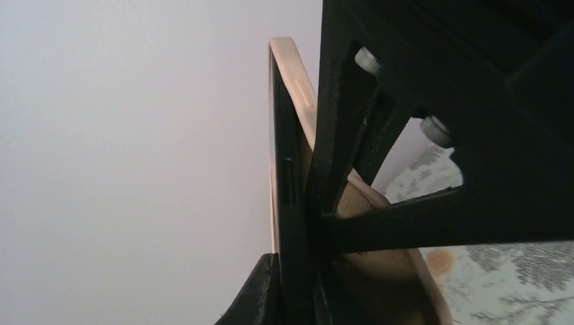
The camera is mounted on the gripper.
Judging by eye, the spot at pixel (19, 131) is 287 mm from the camera.
The depth of the spot at pixel (147, 59) exceeds that of the spot at pixel (425, 288) by 228 mm.
From the viewpoint of this photo, the spot at pixel (136, 208) is 337 mm away.
From the spot at pixel (260, 84) to the spot at pixel (248, 24) it is 70 mm.
